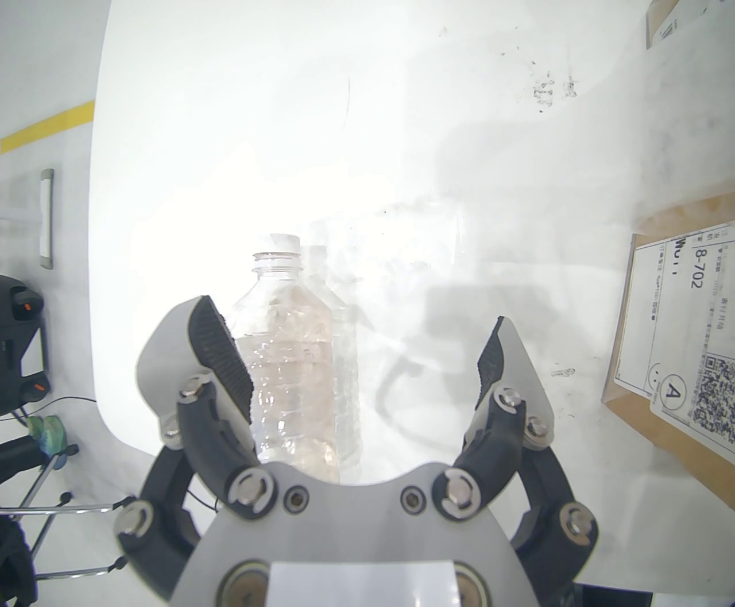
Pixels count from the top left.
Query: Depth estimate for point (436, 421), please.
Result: Point (436, 421) sits about 18.8 centimetres away.
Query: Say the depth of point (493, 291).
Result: 17.0 centimetres, roughly.
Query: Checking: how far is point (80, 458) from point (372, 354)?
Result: Somewhere around 207.8 centimetres.
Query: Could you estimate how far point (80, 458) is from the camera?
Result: I'd say 136.3 centimetres.
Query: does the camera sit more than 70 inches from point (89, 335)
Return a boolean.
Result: False
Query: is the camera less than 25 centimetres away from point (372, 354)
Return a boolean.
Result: True
